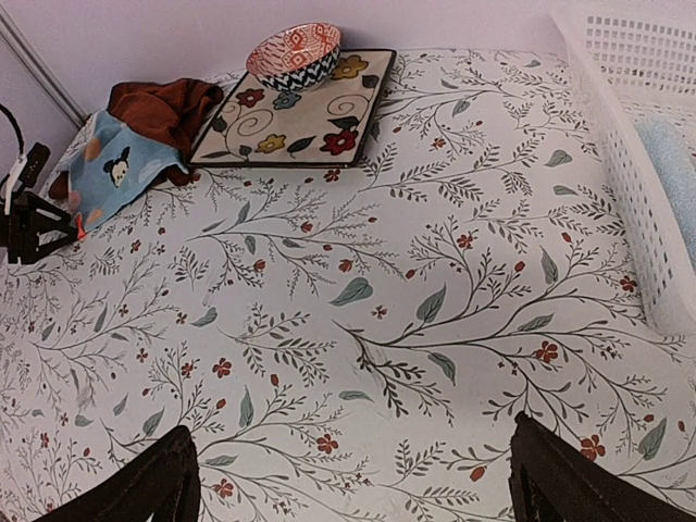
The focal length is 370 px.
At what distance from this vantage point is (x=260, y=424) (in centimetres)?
24.6

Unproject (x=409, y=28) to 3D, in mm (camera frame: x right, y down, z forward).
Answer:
(75, -292, 405)

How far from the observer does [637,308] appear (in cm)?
21.8

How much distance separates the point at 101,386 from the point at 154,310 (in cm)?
9.8

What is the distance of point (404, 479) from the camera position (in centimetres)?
20.7

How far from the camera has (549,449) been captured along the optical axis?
0.072 m

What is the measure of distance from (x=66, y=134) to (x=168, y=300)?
634 mm

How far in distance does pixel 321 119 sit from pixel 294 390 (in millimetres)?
277

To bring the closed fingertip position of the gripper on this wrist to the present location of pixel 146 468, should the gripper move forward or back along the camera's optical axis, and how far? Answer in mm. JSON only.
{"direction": "back", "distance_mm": 26}

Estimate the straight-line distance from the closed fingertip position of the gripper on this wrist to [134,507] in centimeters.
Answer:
6.0

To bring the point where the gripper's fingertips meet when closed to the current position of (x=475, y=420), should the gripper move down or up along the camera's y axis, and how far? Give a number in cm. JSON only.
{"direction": "down", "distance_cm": 5.2}

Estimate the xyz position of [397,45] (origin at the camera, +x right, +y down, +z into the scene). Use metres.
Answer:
(0.062, -0.281, 0.431)

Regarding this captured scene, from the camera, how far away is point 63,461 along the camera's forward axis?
0.842 feet

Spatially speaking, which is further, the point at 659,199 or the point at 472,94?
the point at 472,94

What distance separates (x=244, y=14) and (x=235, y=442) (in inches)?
19.99

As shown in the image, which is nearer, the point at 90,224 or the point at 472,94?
the point at 472,94

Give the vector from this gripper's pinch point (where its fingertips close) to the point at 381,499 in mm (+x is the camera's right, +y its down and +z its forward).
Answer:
(19, 102, 110)

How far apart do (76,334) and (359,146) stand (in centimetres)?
36.6

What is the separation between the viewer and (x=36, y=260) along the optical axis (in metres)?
0.353

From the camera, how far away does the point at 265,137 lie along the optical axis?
1.268 feet

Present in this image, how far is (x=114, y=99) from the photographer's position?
0.514 m

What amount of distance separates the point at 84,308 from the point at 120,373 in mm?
113

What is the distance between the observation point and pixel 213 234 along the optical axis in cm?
34.7

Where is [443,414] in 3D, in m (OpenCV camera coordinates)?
(0.061, 0.102, 0.223)

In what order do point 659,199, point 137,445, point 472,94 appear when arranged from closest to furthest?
point 659,199 < point 137,445 < point 472,94

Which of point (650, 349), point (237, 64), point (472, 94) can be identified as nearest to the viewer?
point (650, 349)

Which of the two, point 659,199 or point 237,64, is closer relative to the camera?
point 659,199
